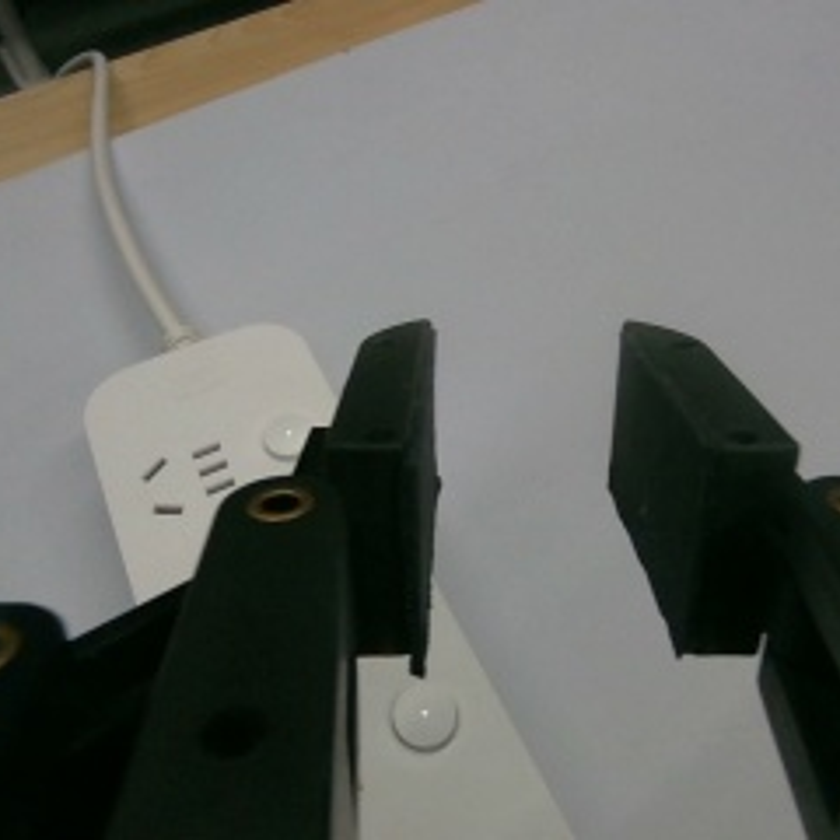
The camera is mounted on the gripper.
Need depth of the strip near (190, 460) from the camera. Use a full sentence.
In camera coordinates, the strip near (190, 460) has a depth of 20 cm.
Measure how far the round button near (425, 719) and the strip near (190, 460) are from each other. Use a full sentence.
In the real scene, the round button near (425, 719) and the strip near (190, 460) are separated by 9 cm, point to point.
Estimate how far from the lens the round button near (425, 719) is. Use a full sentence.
The estimated depth of the round button near (425, 719) from the camera is 16 cm.
